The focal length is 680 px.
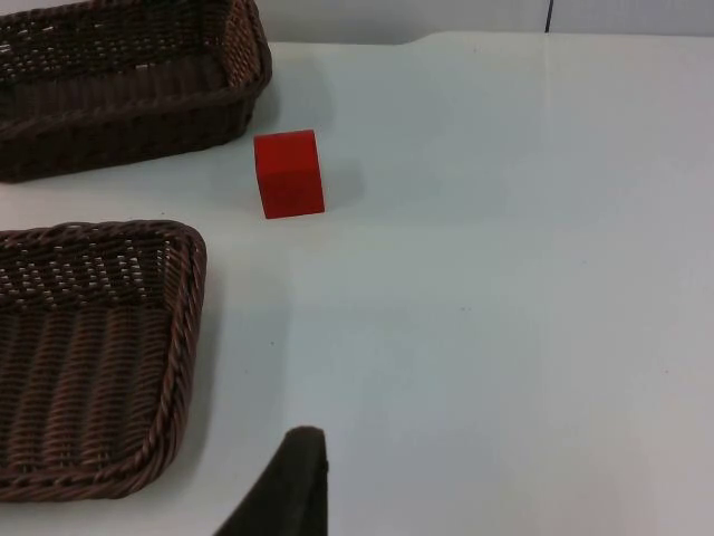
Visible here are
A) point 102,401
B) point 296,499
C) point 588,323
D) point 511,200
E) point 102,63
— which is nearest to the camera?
point 296,499

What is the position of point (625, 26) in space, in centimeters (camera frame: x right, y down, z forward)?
(27.5, -26.7, 70.1)

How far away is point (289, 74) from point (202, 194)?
187 mm

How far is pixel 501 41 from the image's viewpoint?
0.709 meters

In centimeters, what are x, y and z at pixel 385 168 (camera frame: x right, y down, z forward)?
(2.6, -10.4, 59.2)

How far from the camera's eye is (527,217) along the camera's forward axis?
544mm

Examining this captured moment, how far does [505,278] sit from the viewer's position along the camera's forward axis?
50.4cm

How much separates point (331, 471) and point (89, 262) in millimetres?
223

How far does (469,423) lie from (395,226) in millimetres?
183

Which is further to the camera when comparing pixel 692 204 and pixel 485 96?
pixel 485 96

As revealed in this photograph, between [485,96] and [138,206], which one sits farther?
[485,96]

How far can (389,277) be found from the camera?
1.675 feet

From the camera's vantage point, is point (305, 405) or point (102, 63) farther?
point (102, 63)

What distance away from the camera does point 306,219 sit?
21.89 inches

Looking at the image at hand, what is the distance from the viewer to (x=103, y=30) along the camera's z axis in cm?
66.5

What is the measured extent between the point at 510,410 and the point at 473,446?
3.5cm

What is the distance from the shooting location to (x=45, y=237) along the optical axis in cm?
46.9

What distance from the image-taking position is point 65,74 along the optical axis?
2.226ft

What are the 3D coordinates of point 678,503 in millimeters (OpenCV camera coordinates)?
(183, 123, 390)

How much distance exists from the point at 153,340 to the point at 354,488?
0.174 metres

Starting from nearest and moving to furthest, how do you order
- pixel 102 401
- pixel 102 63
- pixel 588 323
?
pixel 102 401, pixel 588 323, pixel 102 63

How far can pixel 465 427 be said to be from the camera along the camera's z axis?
0.427 m

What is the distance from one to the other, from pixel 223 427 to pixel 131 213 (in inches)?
8.90
